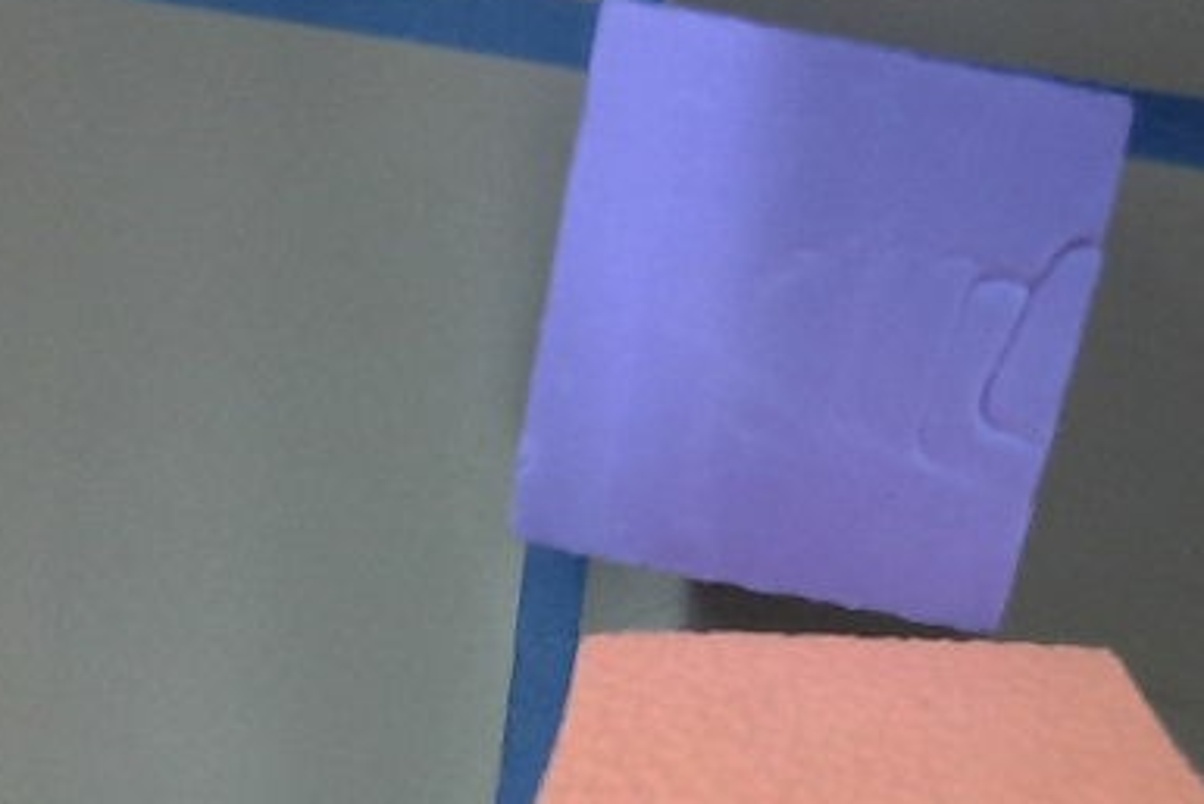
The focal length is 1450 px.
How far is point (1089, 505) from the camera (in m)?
0.216
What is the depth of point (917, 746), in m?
0.126
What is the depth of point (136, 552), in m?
0.226
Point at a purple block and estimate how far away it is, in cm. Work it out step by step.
Pixel: (830, 254)
Edge pixels: (762, 590), (869, 47)
Size in the image = sqrt((869 - 762)^2 + (590 - 47)^2) = 553 px
Real size ≈ 5.7 cm
Depth = focal length * real size / size in the image = 1450 * 5.7 / 553 = 14.9 cm
